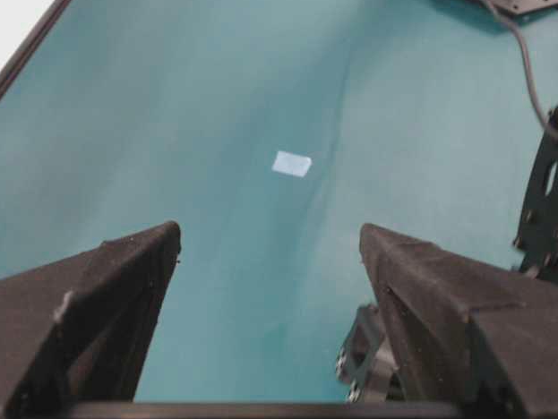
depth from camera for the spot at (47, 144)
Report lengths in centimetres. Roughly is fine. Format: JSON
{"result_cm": 41}
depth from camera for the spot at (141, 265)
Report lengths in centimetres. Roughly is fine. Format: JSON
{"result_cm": 13}
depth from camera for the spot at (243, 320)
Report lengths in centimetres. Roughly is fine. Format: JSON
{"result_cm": 38}
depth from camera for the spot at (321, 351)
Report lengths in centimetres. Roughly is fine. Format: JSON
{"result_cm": 38}
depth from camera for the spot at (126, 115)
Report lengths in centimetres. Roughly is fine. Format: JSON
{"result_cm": 43}
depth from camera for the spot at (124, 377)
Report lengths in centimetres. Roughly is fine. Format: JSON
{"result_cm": 12}
